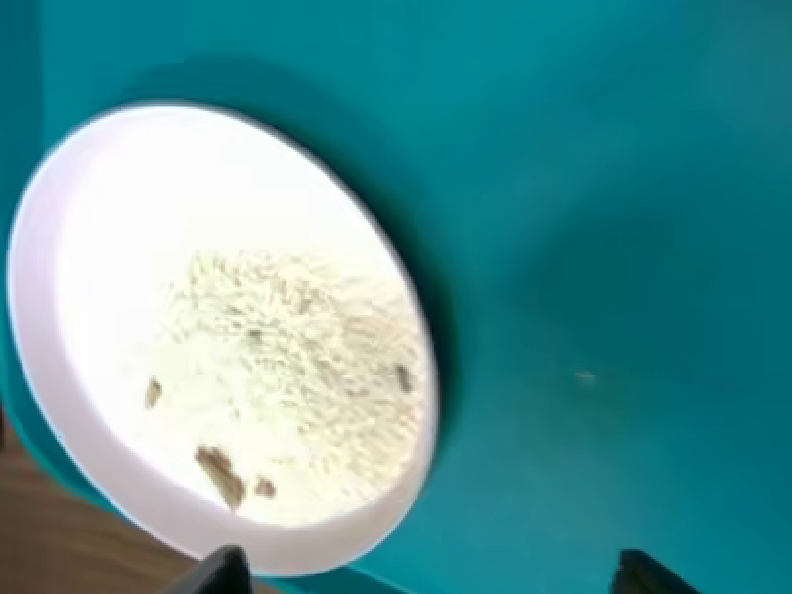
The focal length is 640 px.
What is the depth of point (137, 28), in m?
0.226
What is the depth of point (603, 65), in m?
0.184
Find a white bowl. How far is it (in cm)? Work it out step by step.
Position in the image: (167, 167)
Edges: (81, 127), (364, 551)
Size in pixels = √((364 - 81)² + (551 - 127)²) = 510 px
Actual size ≈ 18.6 cm
Depth = focal length × actual size / size in pixels = 640 × 18.6 / 510 = 23.3 cm
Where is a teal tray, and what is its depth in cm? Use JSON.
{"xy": [710, 196], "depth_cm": 18.7}
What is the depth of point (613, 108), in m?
0.187
